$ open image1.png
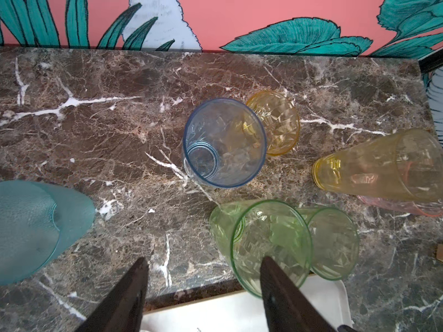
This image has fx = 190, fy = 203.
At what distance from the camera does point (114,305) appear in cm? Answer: Roughly 6.3cm.
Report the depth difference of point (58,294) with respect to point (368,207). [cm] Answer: Roughly -16.1cm.
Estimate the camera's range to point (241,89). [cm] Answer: Roughly 34.7cm.
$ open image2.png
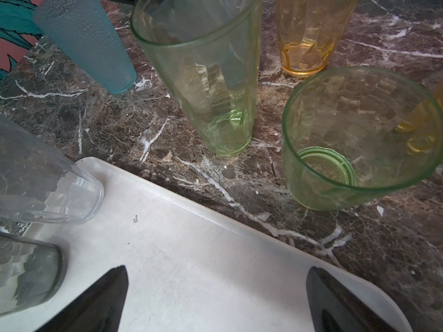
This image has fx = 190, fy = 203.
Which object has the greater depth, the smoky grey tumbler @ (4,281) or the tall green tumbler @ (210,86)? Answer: The smoky grey tumbler.
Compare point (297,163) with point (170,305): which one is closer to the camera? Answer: Point (297,163).
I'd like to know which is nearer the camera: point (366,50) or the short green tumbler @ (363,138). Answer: The short green tumbler @ (363,138).
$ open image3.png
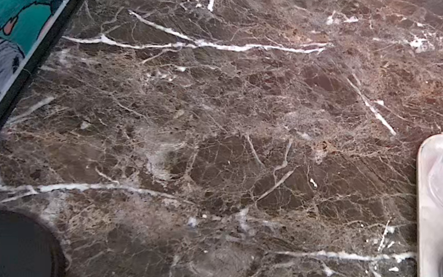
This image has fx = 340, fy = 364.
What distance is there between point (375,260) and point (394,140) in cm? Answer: Roughly 12.7cm.
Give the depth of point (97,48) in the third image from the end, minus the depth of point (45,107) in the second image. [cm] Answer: -5.1cm.
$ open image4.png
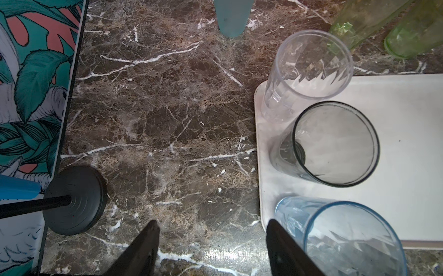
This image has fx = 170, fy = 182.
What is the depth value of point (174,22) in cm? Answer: Roughly 37.3cm.
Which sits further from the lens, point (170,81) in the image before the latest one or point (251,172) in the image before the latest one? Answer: Point (170,81) in the image before the latest one.
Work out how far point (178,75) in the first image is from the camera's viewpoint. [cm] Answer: Roughly 31.6cm.
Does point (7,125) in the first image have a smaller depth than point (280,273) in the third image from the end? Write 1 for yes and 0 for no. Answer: 0
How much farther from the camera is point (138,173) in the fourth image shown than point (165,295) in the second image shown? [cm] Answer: 13.5cm.
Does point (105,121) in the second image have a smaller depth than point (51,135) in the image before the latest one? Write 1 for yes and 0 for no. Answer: 1
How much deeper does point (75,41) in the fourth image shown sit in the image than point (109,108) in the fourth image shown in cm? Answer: Roughly 8.6cm.
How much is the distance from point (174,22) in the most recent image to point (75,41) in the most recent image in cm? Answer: Roughly 28.9cm.
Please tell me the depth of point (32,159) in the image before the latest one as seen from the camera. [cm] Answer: Roughly 36.4cm.
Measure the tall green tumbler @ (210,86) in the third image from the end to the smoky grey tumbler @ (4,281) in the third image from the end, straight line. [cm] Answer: Roughly 23.0cm.
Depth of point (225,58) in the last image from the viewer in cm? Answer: Roughly 35.5cm.
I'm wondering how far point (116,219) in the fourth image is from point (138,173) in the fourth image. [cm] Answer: Roughly 8.1cm.
